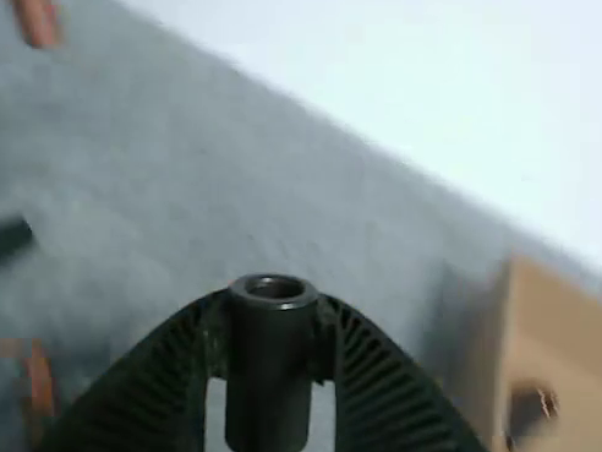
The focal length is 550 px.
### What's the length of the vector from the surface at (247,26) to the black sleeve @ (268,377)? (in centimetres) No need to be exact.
I get 42 cm.

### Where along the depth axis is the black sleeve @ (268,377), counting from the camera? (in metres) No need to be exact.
0.12 m or so.

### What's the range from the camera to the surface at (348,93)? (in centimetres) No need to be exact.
Estimated at 47 cm.

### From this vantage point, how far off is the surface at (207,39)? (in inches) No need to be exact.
Its depth is about 20 in.

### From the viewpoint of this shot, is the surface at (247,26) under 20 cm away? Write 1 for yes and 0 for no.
0

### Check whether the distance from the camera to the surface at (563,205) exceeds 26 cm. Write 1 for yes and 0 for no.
1

